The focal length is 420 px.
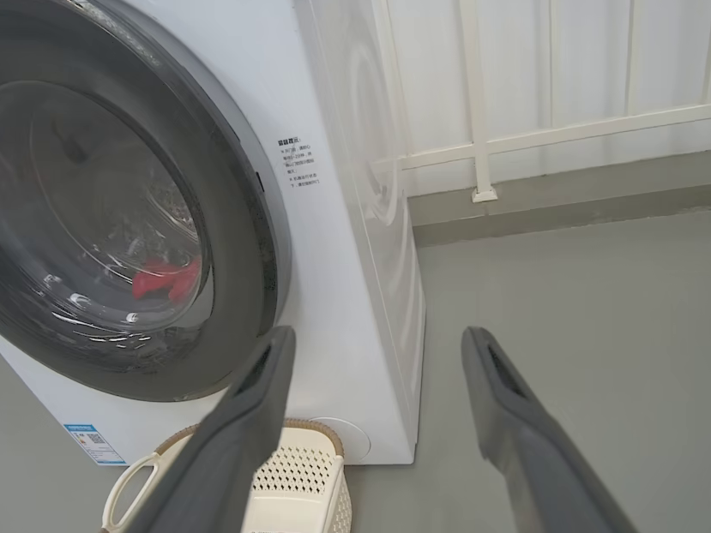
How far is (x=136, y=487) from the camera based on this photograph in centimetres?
54.2

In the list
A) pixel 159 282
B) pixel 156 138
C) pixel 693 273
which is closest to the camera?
pixel 156 138

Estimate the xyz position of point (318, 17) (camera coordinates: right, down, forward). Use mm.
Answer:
(-34, -231, 389)

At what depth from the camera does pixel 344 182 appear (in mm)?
421

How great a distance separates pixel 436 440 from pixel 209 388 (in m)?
0.34

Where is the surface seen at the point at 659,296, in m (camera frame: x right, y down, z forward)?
(0.575, 0.058, 0.773)

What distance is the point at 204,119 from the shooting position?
34.9 cm

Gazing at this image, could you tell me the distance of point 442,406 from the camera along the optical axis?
2.251 ft

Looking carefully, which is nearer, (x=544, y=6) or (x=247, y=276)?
(x=247, y=276)

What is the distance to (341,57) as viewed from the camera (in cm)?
45.1

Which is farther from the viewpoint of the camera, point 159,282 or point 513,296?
point 513,296

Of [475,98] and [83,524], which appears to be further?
[475,98]

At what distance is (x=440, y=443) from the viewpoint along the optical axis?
63.0cm

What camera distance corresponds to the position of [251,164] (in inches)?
14.95

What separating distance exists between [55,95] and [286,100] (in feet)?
0.95

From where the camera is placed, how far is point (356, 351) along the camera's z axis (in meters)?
0.51

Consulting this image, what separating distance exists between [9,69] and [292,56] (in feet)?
0.90

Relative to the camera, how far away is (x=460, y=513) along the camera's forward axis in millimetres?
529

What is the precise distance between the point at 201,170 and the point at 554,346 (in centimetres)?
65.3

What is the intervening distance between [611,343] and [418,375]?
1.121ft

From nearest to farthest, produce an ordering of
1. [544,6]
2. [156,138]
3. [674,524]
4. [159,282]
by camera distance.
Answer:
[156,138] → [674,524] → [159,282] → [544,6]

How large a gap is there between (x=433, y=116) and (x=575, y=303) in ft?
2.08

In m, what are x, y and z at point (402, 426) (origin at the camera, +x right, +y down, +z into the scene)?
(0.063, 0.213, 0.557)
